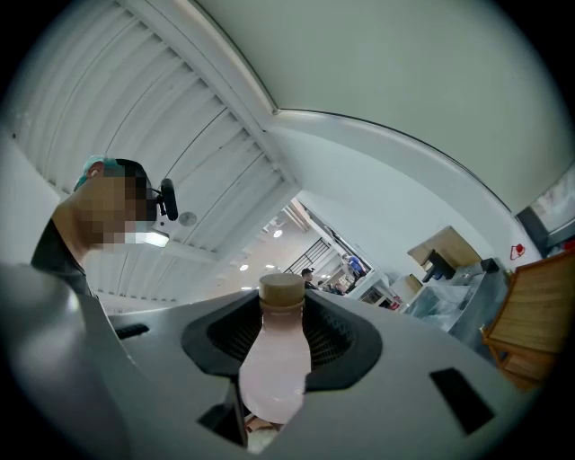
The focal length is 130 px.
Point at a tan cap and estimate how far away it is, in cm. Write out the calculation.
Pixel: (281, 287)
Opposite edges: (259, 290), (304, 290)
Apparent size = 304 - 259 = 45 px
Physical size ≈ 3.1 cm
Distance = focal length · physical size / apparent size = 130 · 3.1 / 45 = 9.0 cm
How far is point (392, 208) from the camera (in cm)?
72.8
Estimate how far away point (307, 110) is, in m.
0.889
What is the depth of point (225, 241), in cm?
240.9
